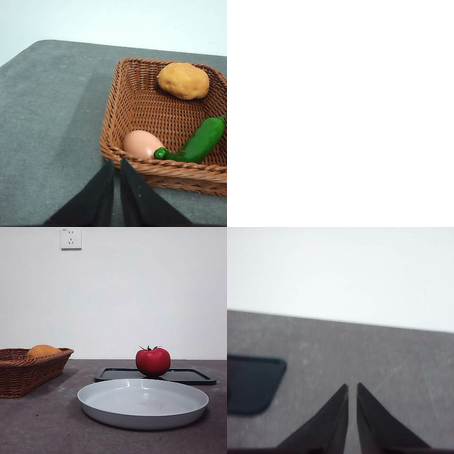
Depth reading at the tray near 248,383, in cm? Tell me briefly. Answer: 40.2cm from the camera.
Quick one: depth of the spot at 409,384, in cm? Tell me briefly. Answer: It's about 46.0cm away.
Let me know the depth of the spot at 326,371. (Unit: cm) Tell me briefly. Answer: Depth: 47.0cm.
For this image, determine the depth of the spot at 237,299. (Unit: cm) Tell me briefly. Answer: Its depth is about 72.5cm.
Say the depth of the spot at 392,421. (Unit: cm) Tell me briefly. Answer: Close to 8.0cm.
